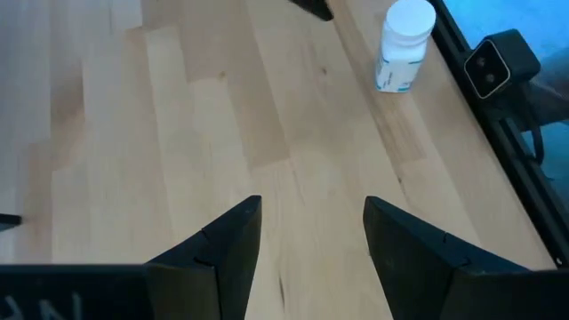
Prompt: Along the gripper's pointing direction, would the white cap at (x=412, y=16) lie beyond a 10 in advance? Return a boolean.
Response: false

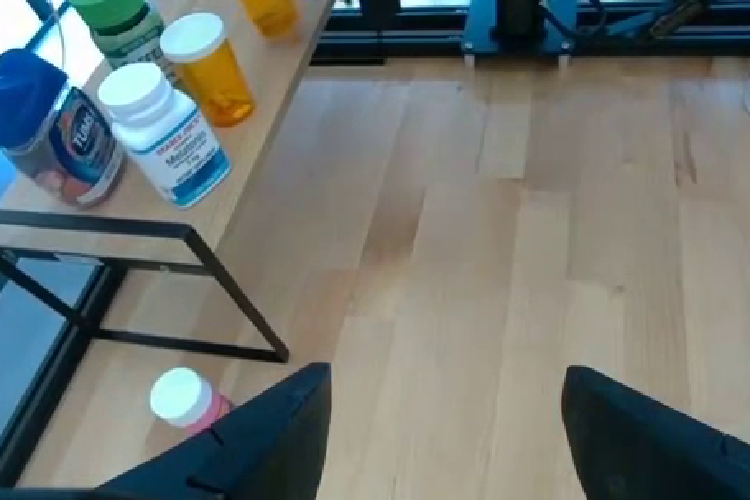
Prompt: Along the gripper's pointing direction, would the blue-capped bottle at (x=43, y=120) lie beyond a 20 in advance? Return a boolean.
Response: false

